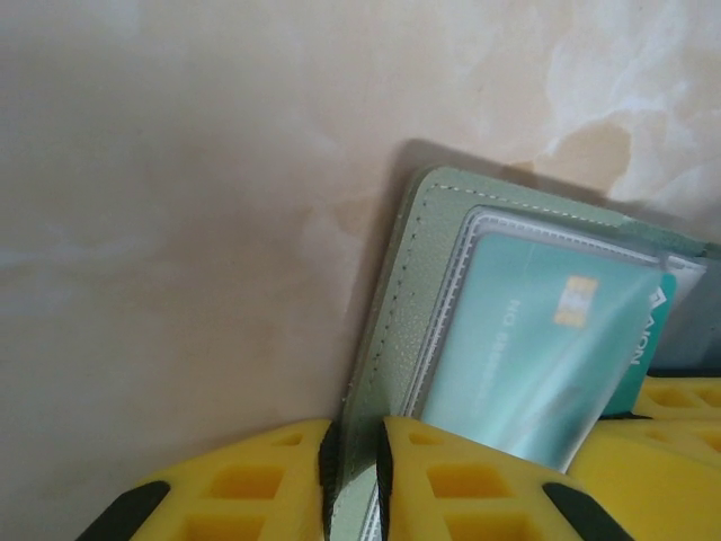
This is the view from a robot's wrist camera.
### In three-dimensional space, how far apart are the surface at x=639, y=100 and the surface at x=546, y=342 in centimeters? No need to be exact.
About 6 cm

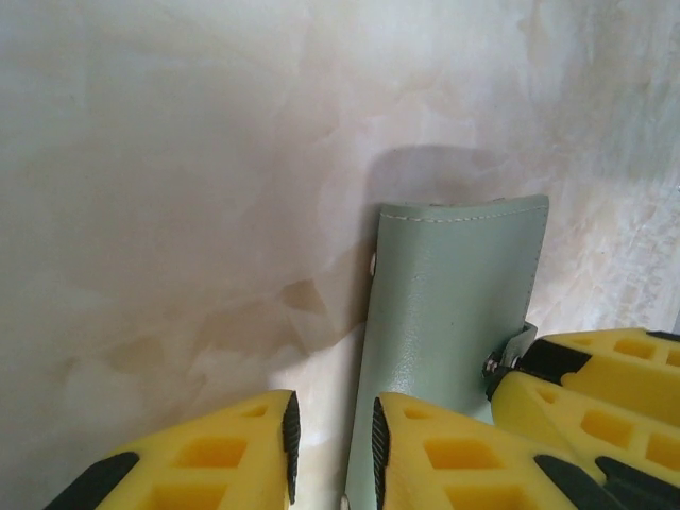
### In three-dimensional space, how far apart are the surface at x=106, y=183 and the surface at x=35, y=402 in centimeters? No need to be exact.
About 4 cm

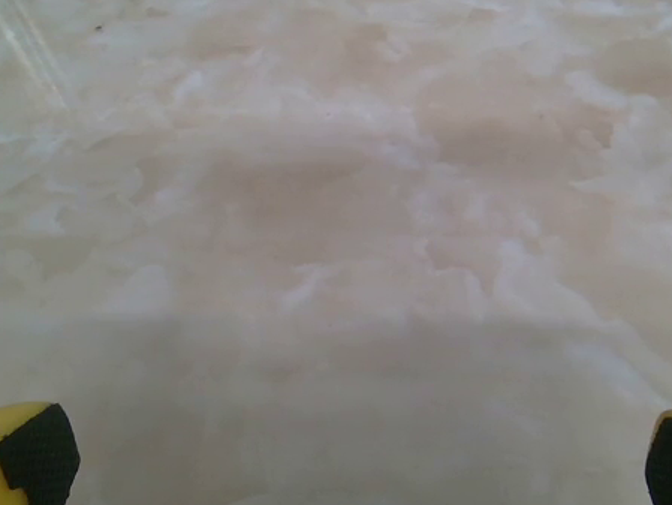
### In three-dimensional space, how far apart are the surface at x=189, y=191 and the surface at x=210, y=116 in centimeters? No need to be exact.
About 4 cm

